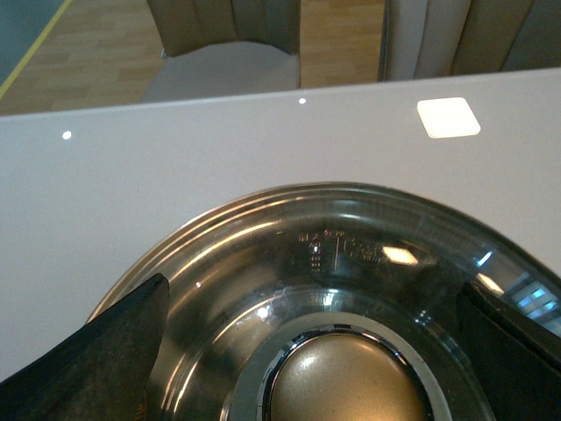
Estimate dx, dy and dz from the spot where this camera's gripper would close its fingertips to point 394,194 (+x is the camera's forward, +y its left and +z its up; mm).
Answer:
(96, -56, 33)

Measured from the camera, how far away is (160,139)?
47.2 cm

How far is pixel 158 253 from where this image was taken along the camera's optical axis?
179 millimetres

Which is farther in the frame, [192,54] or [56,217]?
[192,54]

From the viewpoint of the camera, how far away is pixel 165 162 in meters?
0.444

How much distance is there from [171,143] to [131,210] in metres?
0.113

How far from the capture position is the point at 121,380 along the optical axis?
7.7 cm

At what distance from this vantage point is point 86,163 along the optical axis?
0.456 m

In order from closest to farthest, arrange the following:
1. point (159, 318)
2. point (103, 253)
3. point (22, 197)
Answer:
point (159, 318), point (103, 253), point (22, 197)

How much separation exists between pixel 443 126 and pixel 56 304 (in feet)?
1.583

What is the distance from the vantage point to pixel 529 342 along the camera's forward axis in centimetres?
7.4

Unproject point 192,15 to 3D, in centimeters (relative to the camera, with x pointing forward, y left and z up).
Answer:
(110.9, 27.8, 63.9)

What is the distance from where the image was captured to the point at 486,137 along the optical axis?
43.0 cm

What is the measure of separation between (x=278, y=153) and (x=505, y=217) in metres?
0.259

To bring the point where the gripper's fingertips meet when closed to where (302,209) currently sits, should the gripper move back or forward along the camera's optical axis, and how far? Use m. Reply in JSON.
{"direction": "forward", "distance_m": 0.098}

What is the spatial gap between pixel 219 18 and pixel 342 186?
1149 millimetres

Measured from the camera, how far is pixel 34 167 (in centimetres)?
45.9

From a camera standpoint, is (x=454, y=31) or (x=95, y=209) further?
(x=454, y=31)

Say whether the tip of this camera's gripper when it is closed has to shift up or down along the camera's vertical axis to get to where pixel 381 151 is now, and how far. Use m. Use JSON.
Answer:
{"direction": "up", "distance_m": 0.100}

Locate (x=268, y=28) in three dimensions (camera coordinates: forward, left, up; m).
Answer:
(1.102, 0.034, 0.592)

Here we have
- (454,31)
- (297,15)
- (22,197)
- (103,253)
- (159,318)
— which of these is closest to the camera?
(159,318)

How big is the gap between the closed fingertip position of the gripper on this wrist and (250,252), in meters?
0.100

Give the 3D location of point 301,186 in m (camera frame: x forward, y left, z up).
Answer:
(0.205, -0.013, 0.017)

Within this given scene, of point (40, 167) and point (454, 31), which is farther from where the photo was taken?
point (454, 31)

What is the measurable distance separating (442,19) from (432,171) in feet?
1.880

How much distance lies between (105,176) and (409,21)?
68.5 cm

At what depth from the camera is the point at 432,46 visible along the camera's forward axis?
2.685ft
